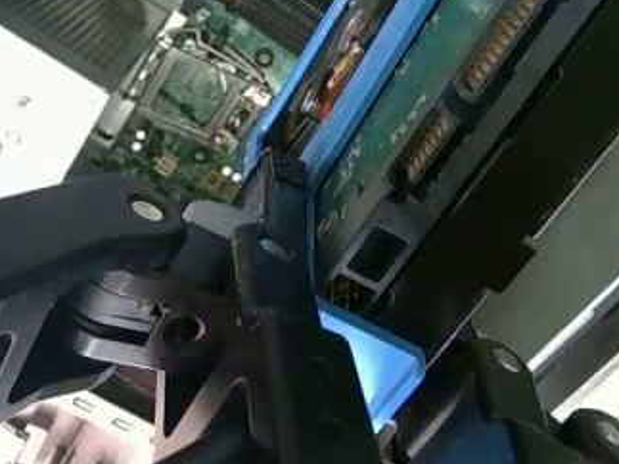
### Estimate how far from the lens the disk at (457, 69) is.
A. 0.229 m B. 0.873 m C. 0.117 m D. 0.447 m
C.

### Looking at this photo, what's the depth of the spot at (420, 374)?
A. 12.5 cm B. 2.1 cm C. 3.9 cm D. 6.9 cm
A.

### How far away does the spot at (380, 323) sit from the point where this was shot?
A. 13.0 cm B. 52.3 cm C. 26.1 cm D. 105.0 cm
A.

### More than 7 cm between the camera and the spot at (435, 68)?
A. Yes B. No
A.

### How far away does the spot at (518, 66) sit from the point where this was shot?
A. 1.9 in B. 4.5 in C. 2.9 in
B.

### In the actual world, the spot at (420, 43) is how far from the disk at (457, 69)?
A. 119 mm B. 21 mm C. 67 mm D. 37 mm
B.

